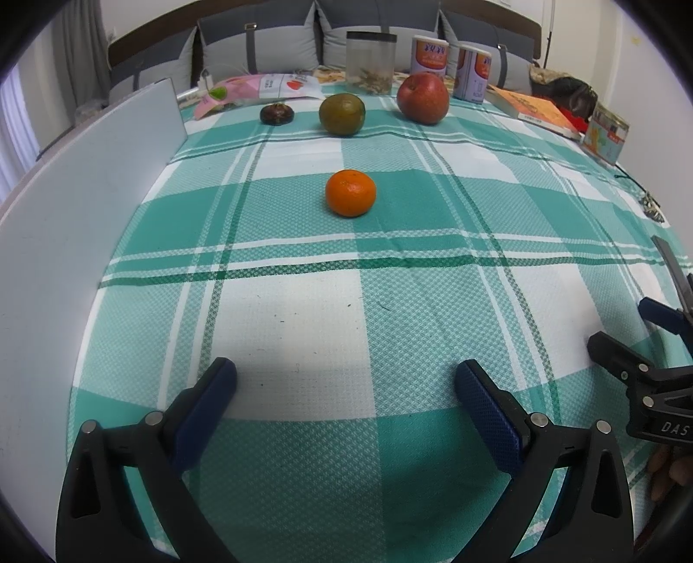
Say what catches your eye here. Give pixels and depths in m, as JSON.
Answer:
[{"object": "checked cloth", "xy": [303, 329], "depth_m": 0.122}]

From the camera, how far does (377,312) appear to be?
0.415ft

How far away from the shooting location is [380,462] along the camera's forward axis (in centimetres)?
8.7

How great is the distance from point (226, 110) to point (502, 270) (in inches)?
17.68

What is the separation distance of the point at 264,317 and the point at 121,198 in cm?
18.7

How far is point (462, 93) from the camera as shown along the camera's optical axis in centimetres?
37.2

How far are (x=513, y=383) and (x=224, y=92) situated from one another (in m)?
0.494

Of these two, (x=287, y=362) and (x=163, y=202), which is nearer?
(x=287, y=362)

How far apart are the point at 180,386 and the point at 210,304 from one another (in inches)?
1.85

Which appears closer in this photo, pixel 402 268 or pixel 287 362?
pixel 287 362

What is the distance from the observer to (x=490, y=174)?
20.8cm

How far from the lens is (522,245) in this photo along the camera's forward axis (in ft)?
0.506

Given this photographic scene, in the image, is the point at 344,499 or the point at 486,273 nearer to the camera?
the point at 344,499

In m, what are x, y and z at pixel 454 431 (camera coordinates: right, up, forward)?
(0.046, -0.060, 0.092)

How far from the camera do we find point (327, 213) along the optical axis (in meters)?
0.170

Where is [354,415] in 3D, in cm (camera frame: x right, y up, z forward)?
(0.5, -5.2, 9.9)

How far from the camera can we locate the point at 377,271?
0.141 metres

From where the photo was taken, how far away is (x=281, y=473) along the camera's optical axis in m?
0.085
